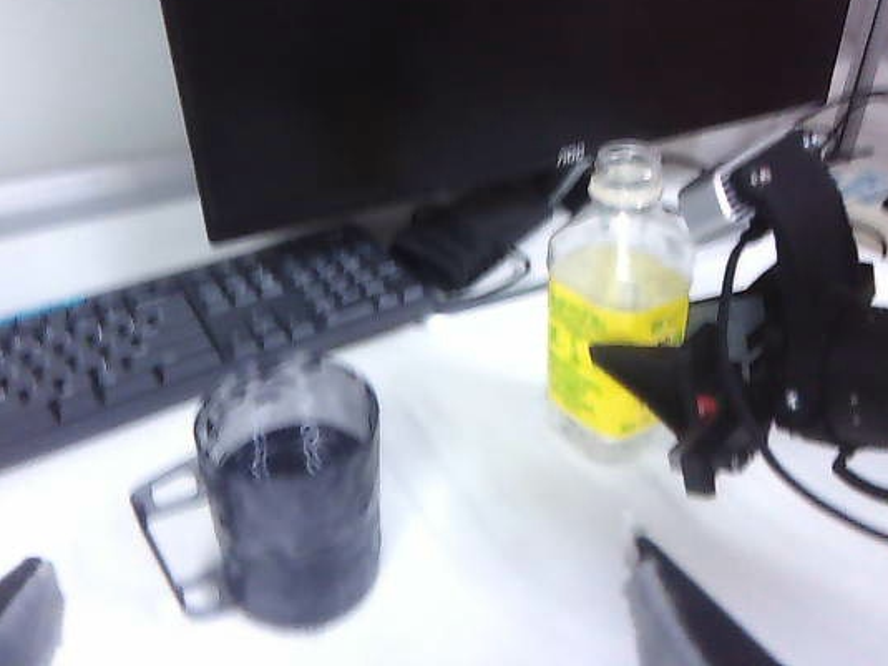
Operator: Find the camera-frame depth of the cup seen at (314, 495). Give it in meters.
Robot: 0.293 meters.
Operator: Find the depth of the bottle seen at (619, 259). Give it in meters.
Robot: 0.350 meters.
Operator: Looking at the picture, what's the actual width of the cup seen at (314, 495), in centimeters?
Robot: 9.9 centimeters.
